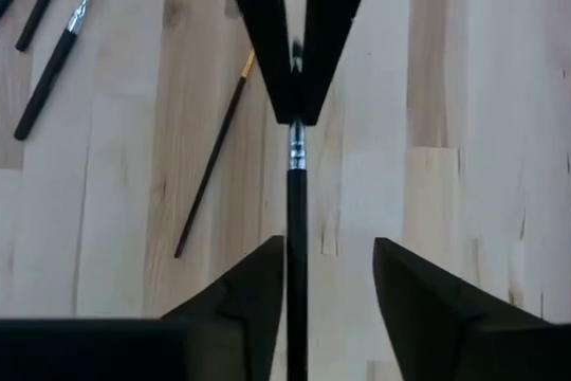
When pixel columns are numbered from the left, which object has the smaller column index, the thin dark paintbrush near (x=206, y=173) or the silver ferrule near (x=298, y=130)?
the thin dark paintbrush
With a horizontal ruler's zero at the left edge of the photo, which has the larger reading, the thin dark paintbrush near (x=206, y=173) or the silver ferrule near (x=298, y=130)?
the silver ferrule
